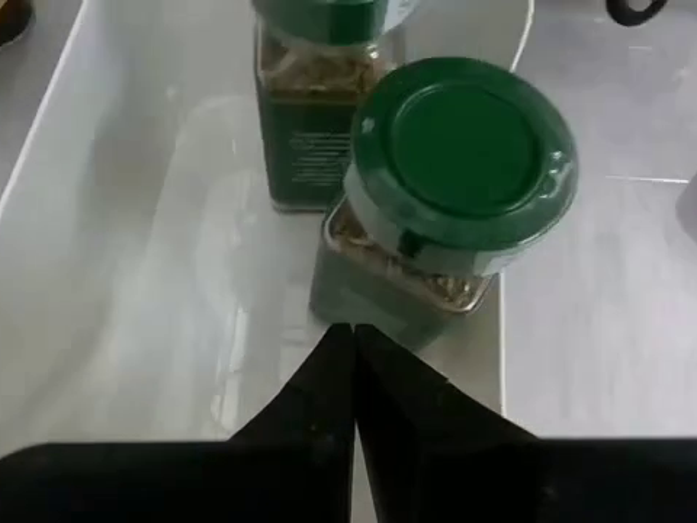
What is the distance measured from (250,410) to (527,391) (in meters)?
0.11

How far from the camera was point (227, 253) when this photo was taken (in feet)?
0.65

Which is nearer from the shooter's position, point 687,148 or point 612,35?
point 687,148

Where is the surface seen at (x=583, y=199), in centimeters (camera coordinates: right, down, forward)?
(10.7, -2.8, 22.4)

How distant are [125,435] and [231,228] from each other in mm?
92

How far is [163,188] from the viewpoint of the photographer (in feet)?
0.68

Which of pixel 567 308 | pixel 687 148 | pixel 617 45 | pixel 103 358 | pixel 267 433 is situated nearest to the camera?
pixel 267 433

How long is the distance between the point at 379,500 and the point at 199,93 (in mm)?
207

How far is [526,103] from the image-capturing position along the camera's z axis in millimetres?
103

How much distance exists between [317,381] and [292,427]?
0.01m

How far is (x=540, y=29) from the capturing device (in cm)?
26.1

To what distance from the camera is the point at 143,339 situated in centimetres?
18.2

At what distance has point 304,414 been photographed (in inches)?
2.50

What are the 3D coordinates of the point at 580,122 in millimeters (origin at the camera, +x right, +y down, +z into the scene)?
(113, -68, 240)

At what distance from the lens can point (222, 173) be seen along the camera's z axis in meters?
0.21

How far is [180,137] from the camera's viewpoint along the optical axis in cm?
21.8

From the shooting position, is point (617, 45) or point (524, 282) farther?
point (617, 45)
